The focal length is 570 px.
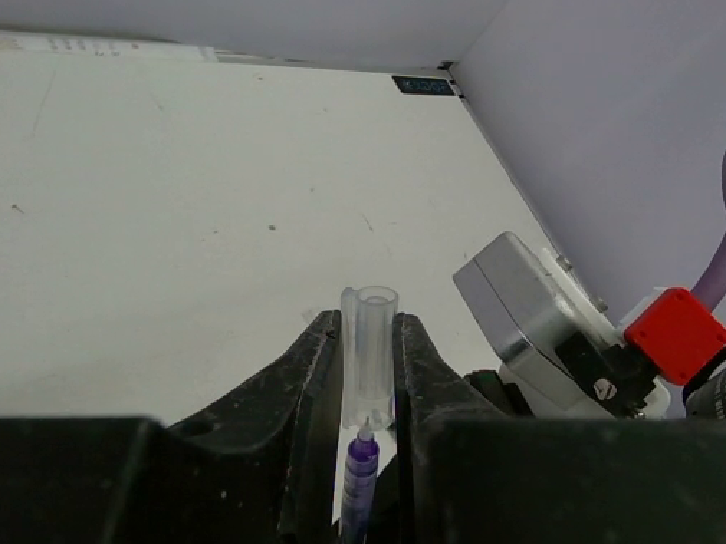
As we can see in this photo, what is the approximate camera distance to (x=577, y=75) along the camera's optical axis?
2.430 feet

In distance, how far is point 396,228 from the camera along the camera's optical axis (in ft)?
2.045

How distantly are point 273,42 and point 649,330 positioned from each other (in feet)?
2.149

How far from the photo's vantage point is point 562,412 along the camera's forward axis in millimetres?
168

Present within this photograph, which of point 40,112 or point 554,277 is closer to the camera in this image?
point 554,277

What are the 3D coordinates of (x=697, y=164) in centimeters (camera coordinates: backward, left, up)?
(-64.3, -39.6, 12.8)

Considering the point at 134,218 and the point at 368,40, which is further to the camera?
the point at 368,40

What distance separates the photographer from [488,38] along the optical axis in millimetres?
842

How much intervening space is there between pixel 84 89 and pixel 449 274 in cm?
40.4

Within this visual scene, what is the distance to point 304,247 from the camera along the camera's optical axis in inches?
21.66

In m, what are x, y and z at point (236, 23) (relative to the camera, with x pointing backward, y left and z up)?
(-0.642, 0.143, 0.283)

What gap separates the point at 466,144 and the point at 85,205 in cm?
49.6

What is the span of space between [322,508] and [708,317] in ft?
0.333

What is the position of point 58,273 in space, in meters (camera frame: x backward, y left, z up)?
(-0.429, 0.227, -0.001)

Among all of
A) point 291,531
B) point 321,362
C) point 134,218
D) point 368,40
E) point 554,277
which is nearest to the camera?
point 291,531

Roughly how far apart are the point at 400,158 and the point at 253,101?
7.29 inches

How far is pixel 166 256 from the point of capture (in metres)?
0.477

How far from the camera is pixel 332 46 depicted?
742 mm

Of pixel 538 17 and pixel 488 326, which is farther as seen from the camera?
pixel 538 17

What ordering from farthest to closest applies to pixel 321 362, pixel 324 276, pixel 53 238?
pixel 324 276, pixel 53 238, pixel 321 362

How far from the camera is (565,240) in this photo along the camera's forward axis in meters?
0.798

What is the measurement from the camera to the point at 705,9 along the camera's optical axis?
60.8cm
